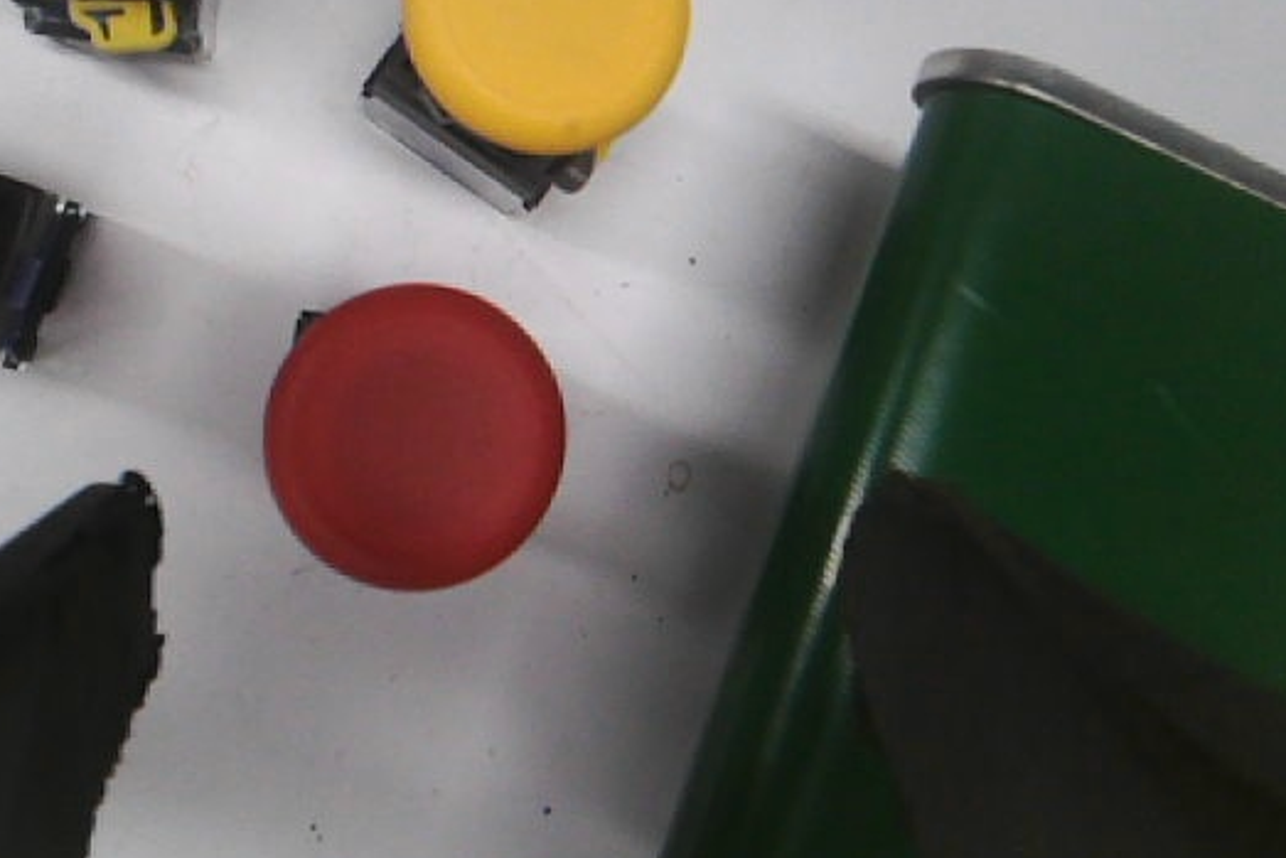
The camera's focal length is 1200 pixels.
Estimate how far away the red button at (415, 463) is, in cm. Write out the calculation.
Real size ≈ 3.8 cm
Opposite edges: (415, 286), (415, 588)
Apparent size = 588 − 286 = 302 px
Depth = focal length × real size / apparent size = 1200 × 3.8 / 302 = 15.1 cm
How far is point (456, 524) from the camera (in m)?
0.152
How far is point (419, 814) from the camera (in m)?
0.222
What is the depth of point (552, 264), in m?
0.232
